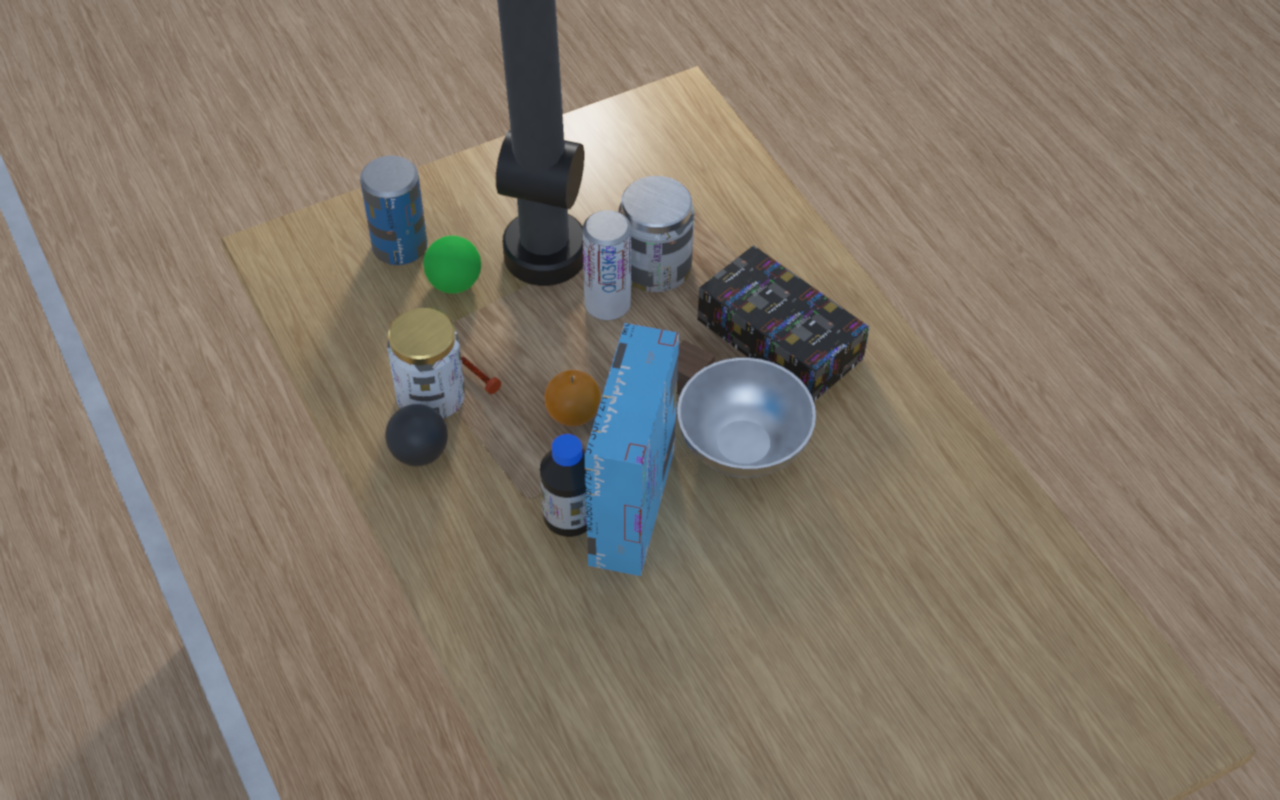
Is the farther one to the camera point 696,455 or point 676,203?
point 676,203

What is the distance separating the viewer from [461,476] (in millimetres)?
1818

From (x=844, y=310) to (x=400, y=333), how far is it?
0.489 metres

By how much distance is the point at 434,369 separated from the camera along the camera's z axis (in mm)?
1786

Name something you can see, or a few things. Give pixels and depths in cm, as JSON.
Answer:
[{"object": "bowl", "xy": [746, 417], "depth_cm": 186.3}, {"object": "can", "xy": [607, 264], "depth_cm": 186.8}]

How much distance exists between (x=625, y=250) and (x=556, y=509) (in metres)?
0.312

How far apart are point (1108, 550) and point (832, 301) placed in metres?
1.066

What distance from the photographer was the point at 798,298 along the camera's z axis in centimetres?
189.6

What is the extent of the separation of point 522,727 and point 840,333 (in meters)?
0.559

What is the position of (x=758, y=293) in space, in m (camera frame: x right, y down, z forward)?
(0.132, -0.119, 1.900)

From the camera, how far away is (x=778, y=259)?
2010mm

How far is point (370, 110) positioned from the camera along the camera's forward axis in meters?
3.344

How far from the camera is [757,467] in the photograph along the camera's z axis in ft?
5.766

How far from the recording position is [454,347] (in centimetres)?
180.0

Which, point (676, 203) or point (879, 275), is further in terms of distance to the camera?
point (879, 275)

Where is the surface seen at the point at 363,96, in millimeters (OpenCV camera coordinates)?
(-548, -601, 3368)

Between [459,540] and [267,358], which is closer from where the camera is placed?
[459,540]

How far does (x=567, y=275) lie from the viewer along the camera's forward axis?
1973mm
